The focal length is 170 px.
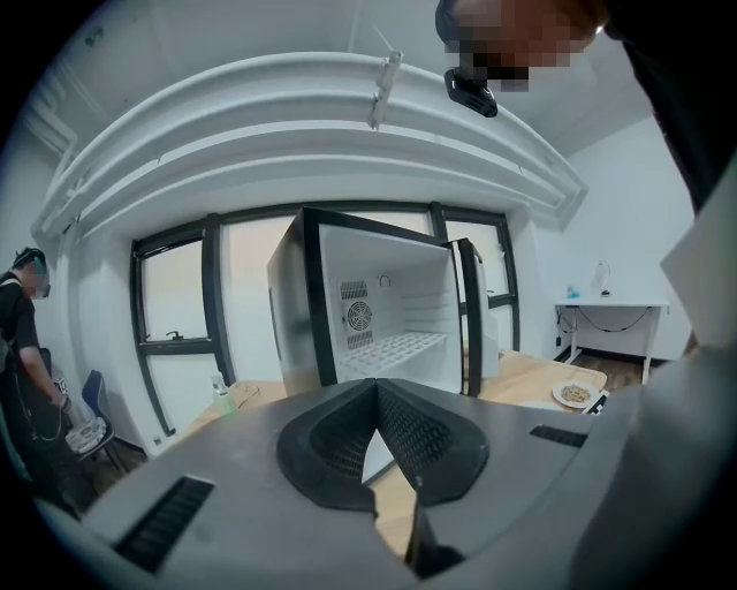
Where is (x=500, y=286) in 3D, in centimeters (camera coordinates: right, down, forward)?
(127.4, -8.6, 149.0)

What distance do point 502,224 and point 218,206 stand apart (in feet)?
7.979

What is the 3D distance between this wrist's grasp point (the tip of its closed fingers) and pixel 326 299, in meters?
0.124

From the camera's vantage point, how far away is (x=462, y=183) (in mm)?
1042

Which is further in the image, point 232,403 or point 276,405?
point 232,403

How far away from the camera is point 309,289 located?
0.633 feet

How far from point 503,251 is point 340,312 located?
72.70 inches

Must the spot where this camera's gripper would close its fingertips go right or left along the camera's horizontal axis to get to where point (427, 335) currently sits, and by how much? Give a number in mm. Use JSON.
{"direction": "right", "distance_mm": 156}

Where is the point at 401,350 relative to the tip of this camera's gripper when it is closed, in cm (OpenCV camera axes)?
(6.3, 7.9, 28.7)

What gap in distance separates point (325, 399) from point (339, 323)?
36.8 cm

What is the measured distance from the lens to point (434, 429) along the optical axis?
62 millimetres

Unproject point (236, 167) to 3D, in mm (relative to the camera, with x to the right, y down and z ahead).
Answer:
(-761, -722, 706)

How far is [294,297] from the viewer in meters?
0.236

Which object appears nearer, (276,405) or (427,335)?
(276,405)

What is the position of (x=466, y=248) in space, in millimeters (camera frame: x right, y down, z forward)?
(255, -125, 422)

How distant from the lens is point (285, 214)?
1047 mm

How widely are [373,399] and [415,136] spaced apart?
1267 mm

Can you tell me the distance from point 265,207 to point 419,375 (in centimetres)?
131.6

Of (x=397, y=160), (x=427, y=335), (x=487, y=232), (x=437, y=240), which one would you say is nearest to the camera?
(x=437, y=240)

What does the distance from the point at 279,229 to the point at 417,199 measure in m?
1.034

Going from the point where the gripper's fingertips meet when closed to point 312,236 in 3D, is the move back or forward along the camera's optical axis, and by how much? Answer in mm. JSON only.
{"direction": "forward", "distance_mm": 89}

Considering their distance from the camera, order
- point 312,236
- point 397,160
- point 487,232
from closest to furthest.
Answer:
point 312,236
point 397,160
point 487,232

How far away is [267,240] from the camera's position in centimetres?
104.0

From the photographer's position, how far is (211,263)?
885 millimetres

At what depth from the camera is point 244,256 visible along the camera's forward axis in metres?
1.002

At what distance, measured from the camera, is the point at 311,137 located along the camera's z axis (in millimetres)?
735

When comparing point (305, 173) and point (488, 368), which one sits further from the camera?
point (305, 173)
